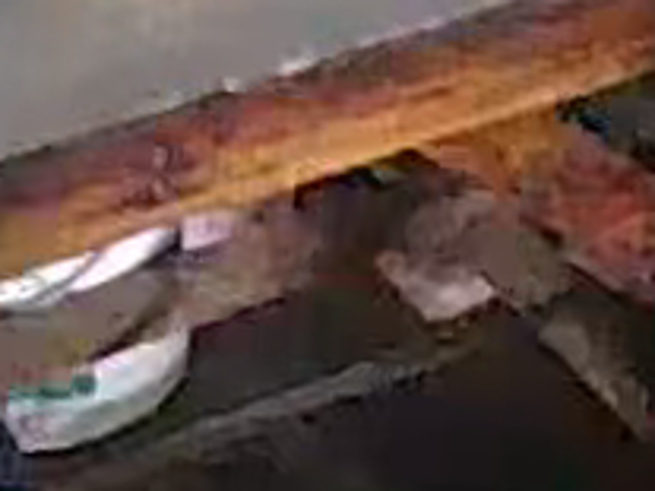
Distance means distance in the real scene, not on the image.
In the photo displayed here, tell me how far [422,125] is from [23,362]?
91.8 cm

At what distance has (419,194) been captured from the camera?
199.5 centimetres

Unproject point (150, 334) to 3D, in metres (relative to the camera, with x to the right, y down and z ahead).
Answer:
(-0.157, 0.079, 1.994)

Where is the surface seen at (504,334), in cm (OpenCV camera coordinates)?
(15.8, 8.0, 195.0)

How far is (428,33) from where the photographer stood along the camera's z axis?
3.665 feet

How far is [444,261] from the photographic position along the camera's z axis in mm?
1970

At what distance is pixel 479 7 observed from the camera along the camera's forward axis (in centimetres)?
114.4

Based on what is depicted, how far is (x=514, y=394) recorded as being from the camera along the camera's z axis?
194.7 centimetres

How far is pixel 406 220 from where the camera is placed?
198.5 centimetres

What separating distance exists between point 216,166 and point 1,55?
16.9 cm

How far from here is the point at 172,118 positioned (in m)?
1.07

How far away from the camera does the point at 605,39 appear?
1.19 m

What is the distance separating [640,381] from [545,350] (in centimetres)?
9.0

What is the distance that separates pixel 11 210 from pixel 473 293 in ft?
3.11

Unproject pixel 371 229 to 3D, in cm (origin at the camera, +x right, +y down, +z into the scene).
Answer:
(4.0, -1.4, 197.6)

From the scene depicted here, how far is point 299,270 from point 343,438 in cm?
15.6

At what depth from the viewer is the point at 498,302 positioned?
1952 mm
